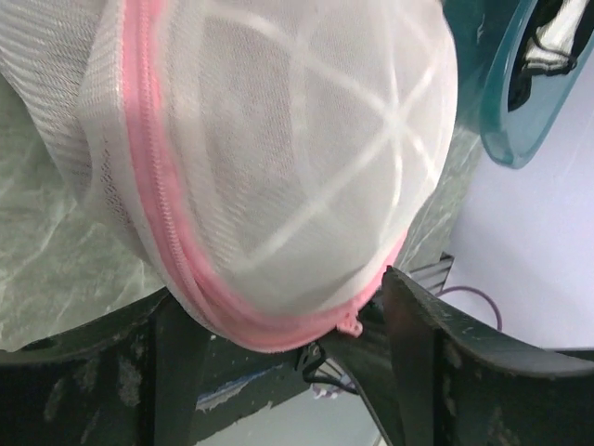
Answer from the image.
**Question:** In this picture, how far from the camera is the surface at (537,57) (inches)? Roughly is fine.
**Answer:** 15 in

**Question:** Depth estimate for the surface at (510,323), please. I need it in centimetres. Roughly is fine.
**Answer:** 62 cm

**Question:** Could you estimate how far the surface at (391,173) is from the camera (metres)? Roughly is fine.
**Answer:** 0.12 m

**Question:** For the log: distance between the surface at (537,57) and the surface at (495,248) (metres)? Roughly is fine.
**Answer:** 0.33 m

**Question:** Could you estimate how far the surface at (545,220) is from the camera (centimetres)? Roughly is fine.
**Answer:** 58 cm

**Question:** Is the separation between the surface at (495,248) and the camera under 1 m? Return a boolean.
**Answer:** true

